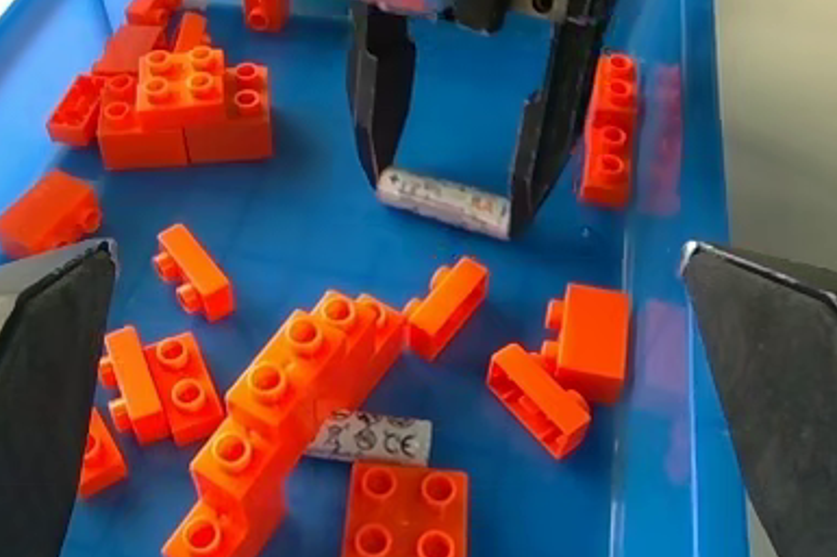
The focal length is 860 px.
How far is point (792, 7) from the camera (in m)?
0.372
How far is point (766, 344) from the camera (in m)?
0.085
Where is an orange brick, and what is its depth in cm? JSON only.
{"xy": [407, 512], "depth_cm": 21.5}
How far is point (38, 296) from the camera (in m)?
0.081
